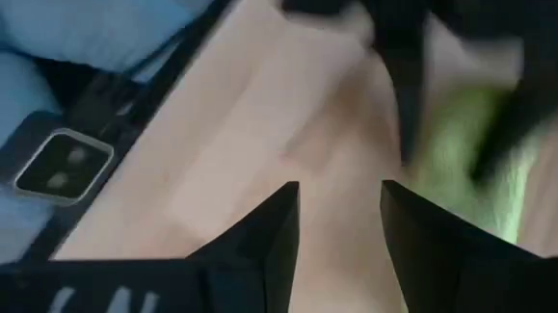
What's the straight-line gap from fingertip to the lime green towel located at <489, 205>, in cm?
approx. 10.6 centimeters
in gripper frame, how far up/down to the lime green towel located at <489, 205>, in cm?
down 3.6 centimeters
